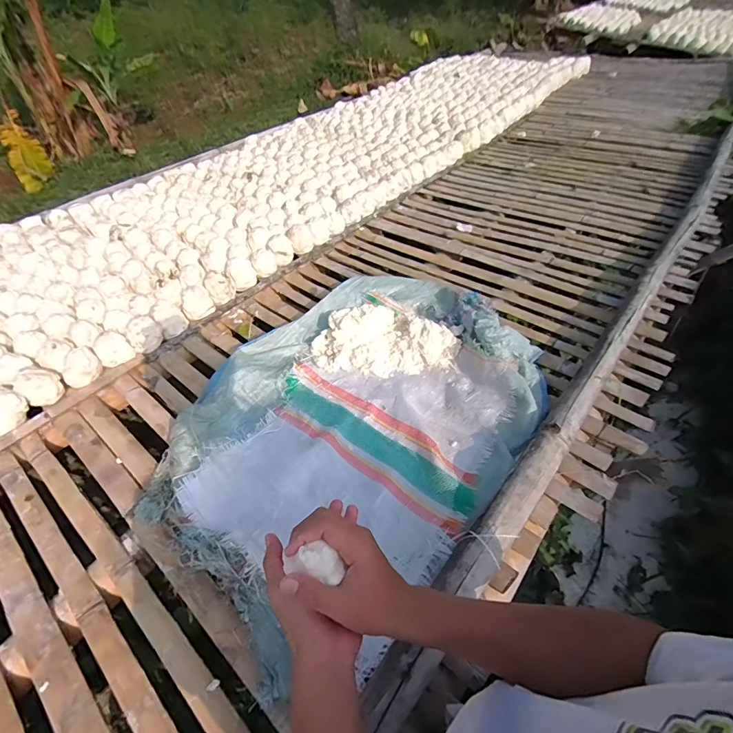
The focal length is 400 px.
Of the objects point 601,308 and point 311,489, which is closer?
point 311,489

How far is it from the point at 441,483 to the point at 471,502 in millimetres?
62

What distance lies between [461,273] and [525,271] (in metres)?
0.18

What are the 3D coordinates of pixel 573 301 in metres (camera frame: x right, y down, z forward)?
(0.551, -0.173, 1.074)

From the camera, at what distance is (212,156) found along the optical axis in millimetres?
1811

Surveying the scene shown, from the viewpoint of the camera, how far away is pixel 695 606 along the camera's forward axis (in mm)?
1140

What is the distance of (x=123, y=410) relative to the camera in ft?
3.26

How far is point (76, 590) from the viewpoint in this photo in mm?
665

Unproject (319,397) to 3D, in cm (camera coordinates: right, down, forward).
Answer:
(-10.6, 7.0, 92.2)

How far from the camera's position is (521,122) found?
6.579ft

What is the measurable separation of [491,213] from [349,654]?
144.2 cm

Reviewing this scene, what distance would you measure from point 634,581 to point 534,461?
918mm

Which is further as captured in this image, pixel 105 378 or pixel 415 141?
pixel 415 141

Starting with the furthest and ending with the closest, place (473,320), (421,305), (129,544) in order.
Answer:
(421,305) → (473,320) → (129,544)

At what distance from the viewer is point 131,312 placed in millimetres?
1082

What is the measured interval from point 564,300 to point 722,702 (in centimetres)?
97.8

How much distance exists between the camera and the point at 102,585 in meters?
0.67

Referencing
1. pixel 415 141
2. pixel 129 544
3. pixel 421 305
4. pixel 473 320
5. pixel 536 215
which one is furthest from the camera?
pixel 415 141

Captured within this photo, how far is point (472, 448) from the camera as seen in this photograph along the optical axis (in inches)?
30.65

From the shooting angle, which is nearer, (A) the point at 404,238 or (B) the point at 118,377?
(B) the point at 118,377

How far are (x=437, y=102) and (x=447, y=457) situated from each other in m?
2.02

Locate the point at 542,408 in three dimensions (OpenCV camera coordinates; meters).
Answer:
(0.351, 0.083, 0.804)

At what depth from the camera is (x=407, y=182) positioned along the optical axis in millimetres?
1595
